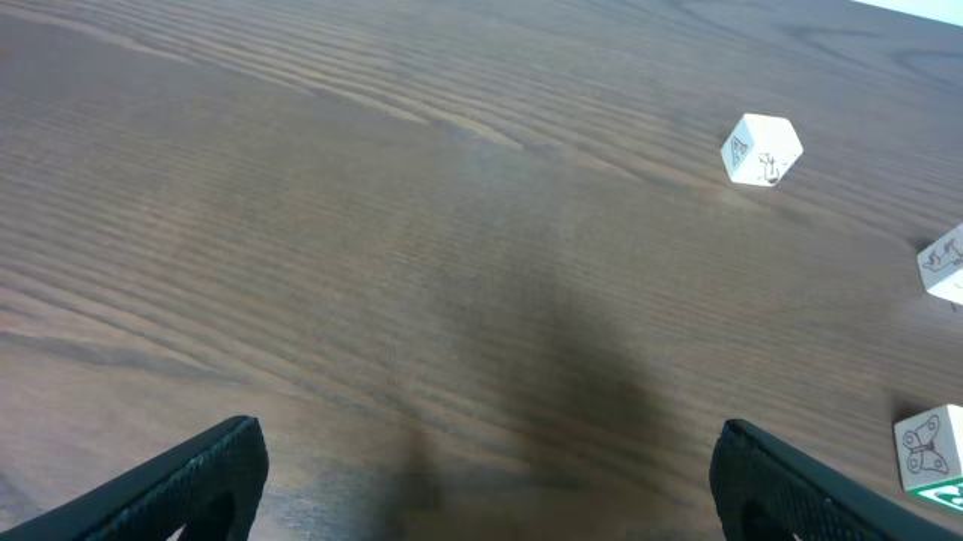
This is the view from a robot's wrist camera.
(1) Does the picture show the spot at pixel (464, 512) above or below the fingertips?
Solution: below
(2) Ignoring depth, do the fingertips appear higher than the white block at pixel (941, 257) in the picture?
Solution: no
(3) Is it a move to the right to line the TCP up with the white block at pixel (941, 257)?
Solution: yes
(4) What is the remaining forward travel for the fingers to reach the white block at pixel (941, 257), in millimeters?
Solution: 175
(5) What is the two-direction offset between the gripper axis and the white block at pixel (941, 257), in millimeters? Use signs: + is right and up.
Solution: [254, -39]
